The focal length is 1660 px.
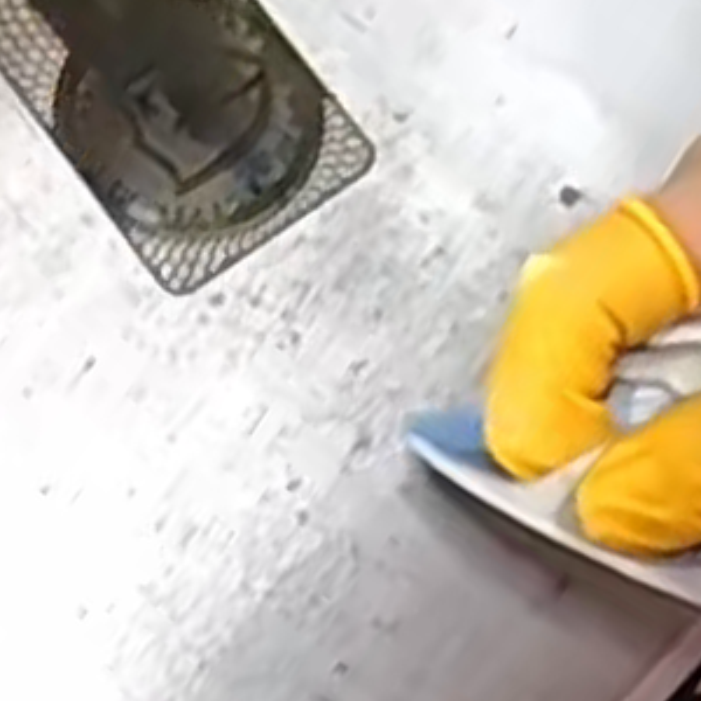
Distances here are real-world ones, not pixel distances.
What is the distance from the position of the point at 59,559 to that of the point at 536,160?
117 mm

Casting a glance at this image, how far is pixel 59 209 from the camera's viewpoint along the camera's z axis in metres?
0.307

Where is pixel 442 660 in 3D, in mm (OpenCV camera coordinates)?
(16, 54, 294)

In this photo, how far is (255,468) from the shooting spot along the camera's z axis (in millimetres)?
299

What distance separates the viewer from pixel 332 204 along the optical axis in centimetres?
31.5

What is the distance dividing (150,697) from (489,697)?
59 mm

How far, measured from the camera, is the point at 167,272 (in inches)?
12.11

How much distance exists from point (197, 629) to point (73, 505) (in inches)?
1.22

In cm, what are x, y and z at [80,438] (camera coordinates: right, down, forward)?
(-4.9, 1.6, 29.7)

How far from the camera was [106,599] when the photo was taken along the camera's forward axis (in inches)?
11.36

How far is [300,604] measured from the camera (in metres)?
0.295

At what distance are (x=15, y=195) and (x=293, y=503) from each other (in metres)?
0.077

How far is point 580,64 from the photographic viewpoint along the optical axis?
0.330 meters

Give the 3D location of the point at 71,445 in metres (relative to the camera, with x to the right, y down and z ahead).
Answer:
(-0.050, 0.017, 0.296)

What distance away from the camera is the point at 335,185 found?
31.6 cm

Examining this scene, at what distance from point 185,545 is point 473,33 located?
0.376ft

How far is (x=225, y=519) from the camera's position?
29.6 cm

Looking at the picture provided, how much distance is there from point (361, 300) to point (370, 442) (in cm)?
2.7
